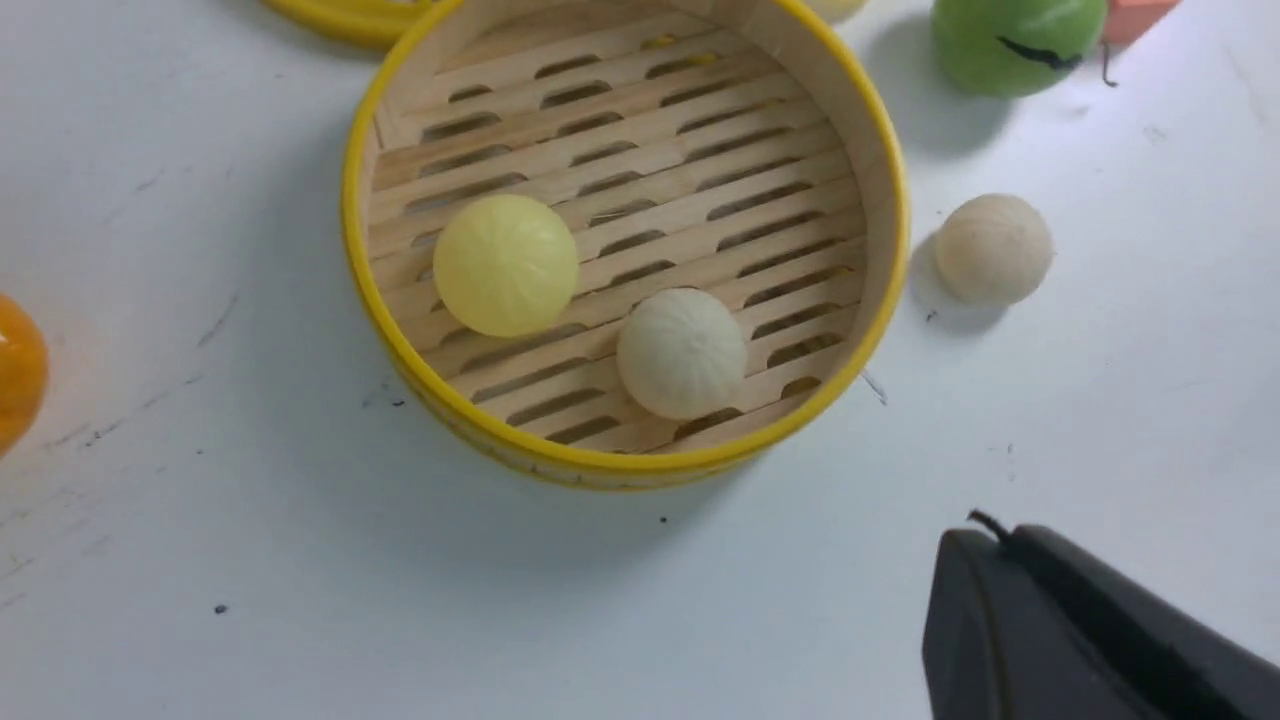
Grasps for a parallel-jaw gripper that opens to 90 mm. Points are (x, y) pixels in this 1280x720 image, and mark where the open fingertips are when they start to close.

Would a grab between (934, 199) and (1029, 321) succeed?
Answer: Yes

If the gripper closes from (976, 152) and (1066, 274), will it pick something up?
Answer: No

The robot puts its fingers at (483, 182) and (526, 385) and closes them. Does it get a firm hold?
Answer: Yes

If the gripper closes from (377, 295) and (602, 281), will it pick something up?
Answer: No

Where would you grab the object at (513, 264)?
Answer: [[409, 281], [602, 278]]

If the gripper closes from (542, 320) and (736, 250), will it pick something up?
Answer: No

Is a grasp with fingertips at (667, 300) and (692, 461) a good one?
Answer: No

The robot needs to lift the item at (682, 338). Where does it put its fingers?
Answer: [[566, 364], [782, 355]]

